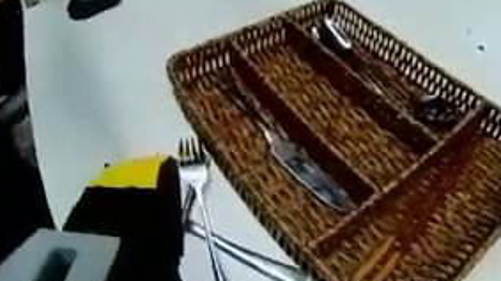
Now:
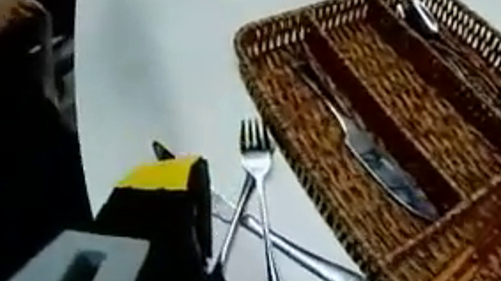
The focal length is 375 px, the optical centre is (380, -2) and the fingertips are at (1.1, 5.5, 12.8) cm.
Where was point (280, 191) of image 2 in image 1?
[217, 198]
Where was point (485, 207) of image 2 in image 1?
[402, 200]
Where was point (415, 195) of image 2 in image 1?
[336, 193]
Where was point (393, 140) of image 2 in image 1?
[313, 147]
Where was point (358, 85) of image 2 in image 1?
[278, 100]
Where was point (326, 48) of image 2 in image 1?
[248, 69]
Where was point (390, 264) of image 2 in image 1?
[318, 254]
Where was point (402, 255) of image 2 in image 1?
[327, 245]
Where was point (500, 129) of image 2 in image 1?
[410, 130]
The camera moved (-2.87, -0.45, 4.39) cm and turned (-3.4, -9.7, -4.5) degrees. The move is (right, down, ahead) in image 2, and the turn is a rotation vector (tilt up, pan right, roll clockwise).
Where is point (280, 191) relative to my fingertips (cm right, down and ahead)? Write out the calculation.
In image 1: (217, 198)
Lens distortion: too large to triangulate
Estimated depth ≈ 27.9 cm
Right of the camera ≈ -8.5 cm
Down from the camera ≈ 16.3 cm
Offset = (right, down, depth) - fingertips = (-8.5, 16.3, 27.9) - (1.1, 5.5, 12.8) = (-9.6, 10.8, 15.1) cm
Between the fingers? no
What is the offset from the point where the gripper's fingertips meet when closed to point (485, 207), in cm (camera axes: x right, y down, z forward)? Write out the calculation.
In image 1: (402, 200)
Lens distortion: too large to triangulate
Estimated depth ≈ 27.5 cm
Right of the camera ≈ 9.0 cm
Down from the camera ≈ 17.9 cm
Offset = (right, down, depth) - fingertips = (9.0, 17.9, 27.5) - (1.1, 5.5, 12.8) = (7.9, 12.4, 14.7) cm
Between the fingers? no
